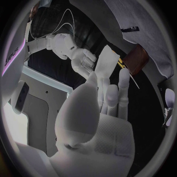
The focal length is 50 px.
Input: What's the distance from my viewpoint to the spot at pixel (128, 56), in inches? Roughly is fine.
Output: 6 inches.
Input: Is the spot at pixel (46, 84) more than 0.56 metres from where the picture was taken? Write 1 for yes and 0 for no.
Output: 1
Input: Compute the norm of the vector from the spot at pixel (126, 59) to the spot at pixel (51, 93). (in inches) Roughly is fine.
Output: 67 inches.
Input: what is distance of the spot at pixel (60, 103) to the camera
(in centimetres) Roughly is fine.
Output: 133 centimetres.
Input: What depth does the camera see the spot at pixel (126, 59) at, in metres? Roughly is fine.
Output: 0.15 metres.
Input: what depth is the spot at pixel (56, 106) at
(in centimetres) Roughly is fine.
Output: 123 centimetres.
